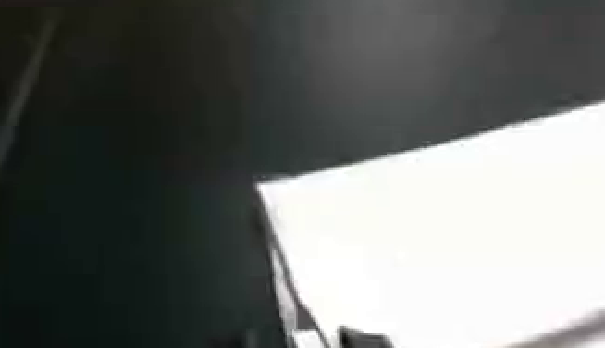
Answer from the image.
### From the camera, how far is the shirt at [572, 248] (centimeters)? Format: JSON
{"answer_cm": 28.1}

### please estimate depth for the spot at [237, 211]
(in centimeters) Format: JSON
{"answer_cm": 36.5}

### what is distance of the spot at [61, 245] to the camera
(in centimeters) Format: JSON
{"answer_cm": 35.8}

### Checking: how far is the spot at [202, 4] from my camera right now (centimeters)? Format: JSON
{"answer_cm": 57.4}

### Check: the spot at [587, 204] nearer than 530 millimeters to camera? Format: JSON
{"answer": true}

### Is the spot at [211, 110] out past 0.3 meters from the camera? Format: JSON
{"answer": true}

